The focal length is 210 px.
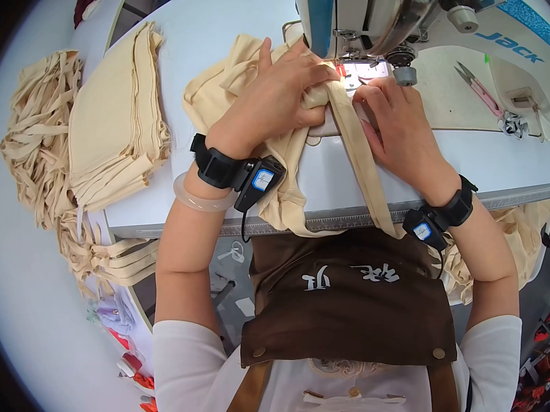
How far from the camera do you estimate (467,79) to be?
0.162m

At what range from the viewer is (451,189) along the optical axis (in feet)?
0.565

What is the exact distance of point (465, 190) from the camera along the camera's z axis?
167mm

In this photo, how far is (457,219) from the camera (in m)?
0.174

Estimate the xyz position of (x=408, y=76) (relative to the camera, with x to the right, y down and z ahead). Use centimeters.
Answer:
(8.9, -9.0, 10.3)

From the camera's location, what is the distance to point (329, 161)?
9.82 inches

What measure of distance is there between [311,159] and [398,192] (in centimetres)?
12.0

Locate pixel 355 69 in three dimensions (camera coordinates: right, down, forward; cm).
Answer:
(9.8, -17.5, 21.5)

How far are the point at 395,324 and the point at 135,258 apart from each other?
0.555 m

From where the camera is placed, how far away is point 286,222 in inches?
10.39

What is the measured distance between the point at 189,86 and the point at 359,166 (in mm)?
249

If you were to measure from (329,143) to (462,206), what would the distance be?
179mm

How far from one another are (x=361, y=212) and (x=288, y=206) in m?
0.096

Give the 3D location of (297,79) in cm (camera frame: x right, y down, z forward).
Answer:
(1.9, -12.0, 17.5)

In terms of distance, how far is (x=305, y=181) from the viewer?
10.44 inches

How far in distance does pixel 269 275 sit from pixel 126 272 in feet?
1.220

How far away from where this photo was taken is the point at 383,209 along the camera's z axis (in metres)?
0.241

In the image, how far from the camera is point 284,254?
16.72 inches
